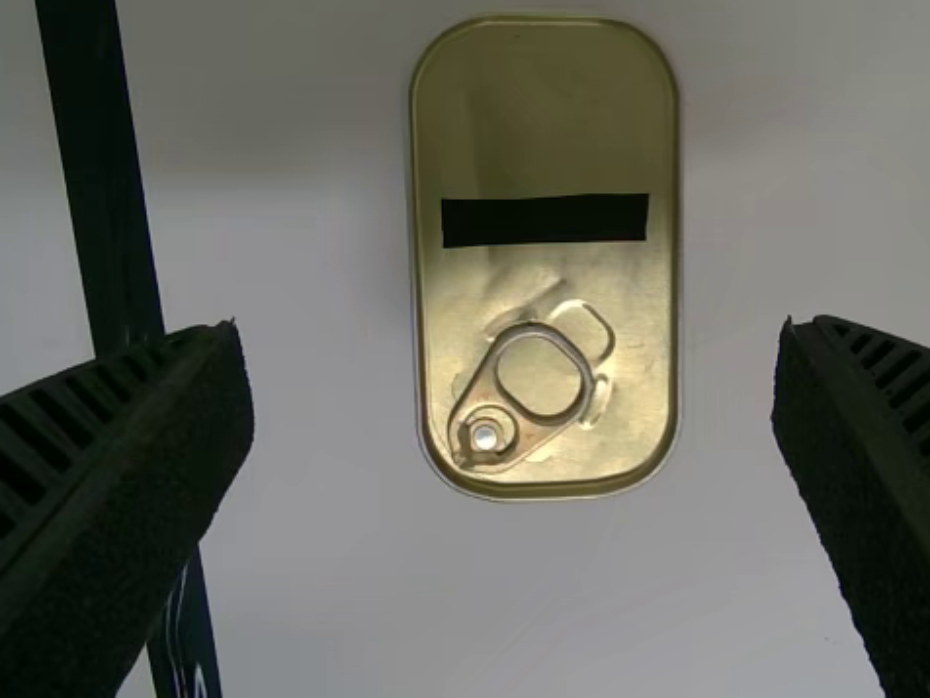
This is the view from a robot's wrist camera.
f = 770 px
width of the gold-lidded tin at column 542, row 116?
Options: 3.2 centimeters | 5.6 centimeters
5.6 centimeters
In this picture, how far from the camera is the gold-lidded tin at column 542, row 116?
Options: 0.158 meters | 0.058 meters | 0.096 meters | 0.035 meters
0.158 meters
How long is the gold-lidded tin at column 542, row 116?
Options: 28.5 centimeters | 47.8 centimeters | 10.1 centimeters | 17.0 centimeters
10.1 centimeters
